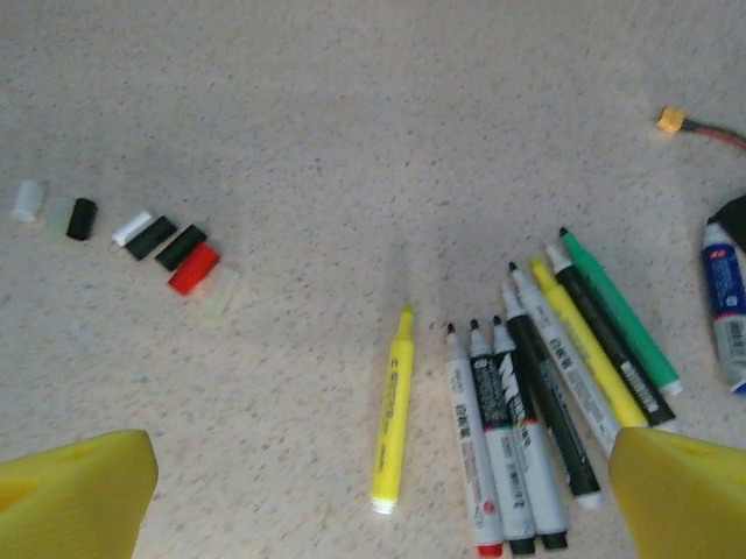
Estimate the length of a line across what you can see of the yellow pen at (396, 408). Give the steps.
Actual span ≈ 12.5 cm
Edges: (382, 512), (410, 307)
Span in pixels = √((410 - 382)² + (512 - 307)²) = 207 px
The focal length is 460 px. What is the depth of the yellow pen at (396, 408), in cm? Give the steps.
Depth = focal length × actual span / span in pixels = 460 × 12.5 / 207 = 27.8 cm
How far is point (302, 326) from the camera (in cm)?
30.9
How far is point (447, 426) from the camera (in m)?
0.275
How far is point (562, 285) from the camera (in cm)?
29.6
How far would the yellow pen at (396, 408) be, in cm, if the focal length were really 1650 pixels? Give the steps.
Depth = focal length × actual span / span in pixels = 1650 × 12.5 / 207 = 99.6 cm
